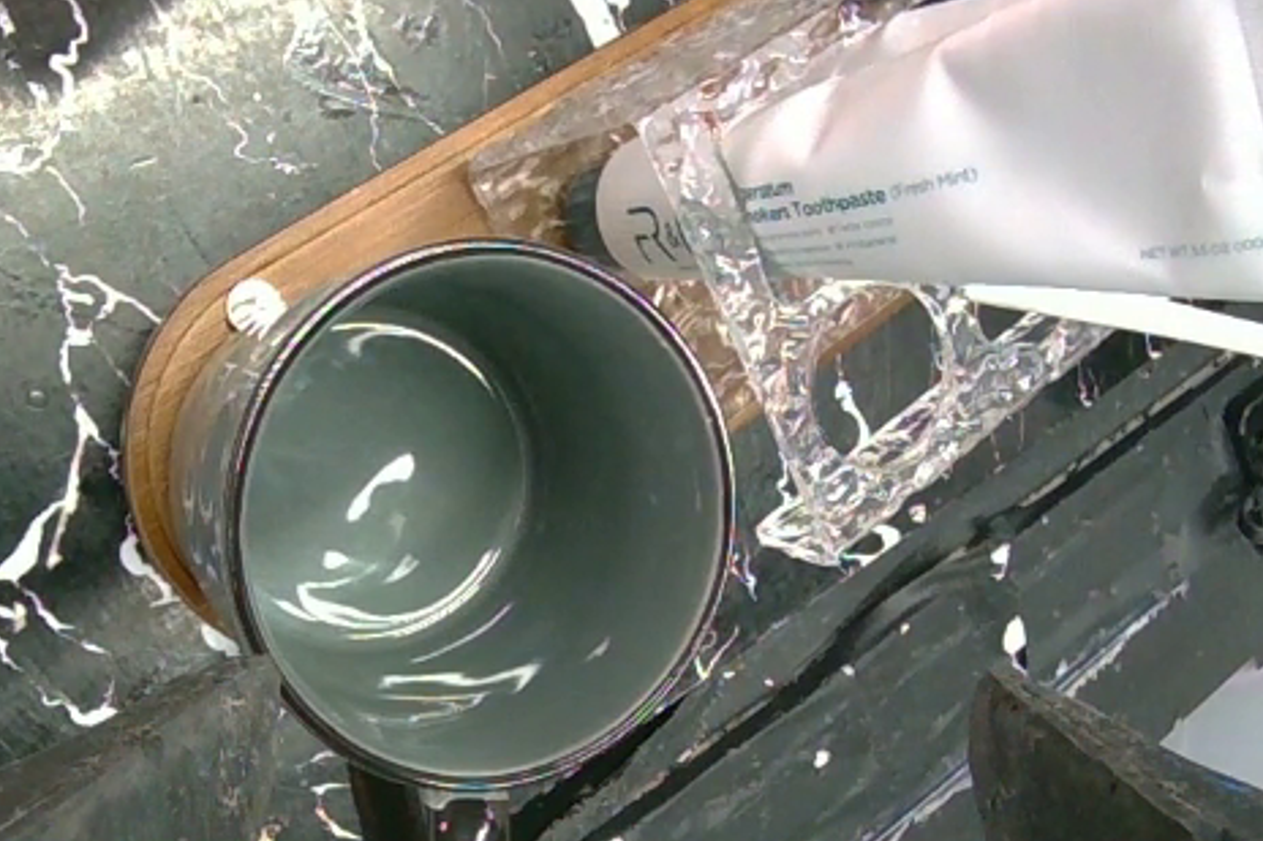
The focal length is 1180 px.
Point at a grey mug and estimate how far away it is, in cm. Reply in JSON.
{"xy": [453, 450], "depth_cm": 27.0}
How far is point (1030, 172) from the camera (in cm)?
16.9
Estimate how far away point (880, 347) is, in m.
0.246
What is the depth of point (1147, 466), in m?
0.448
